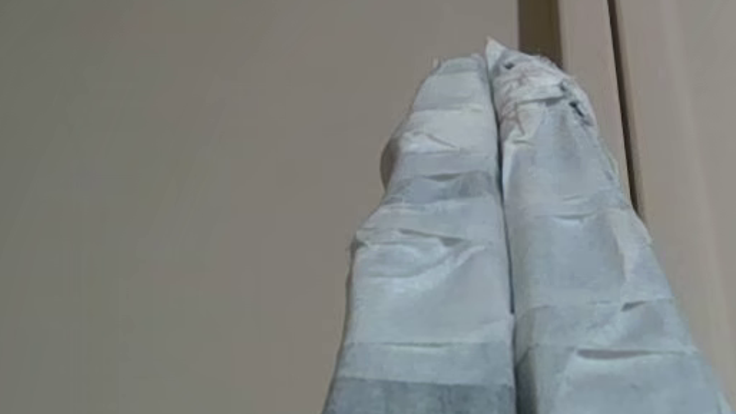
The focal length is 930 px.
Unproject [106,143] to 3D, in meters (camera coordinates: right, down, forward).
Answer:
(-0.080, -0.020, 0.286)

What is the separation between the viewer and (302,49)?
29.8 cm

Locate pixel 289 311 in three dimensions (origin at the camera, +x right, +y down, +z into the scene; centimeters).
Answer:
(-2.0, 2.7, 24.6)

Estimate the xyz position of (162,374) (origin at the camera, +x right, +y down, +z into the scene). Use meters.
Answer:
(-0.052, 0.042, 0.241)

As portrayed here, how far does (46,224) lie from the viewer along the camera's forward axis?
0.27 metres

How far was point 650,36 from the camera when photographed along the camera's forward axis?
261 millimetres

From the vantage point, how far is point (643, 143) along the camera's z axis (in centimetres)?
24.2

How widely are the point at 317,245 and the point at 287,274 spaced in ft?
0.04

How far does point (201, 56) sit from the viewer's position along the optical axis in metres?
0.30

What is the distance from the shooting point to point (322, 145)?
0.28 m

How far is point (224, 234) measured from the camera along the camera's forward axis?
262 mm

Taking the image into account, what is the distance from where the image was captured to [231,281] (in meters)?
0.25

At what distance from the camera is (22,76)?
11.98 inches
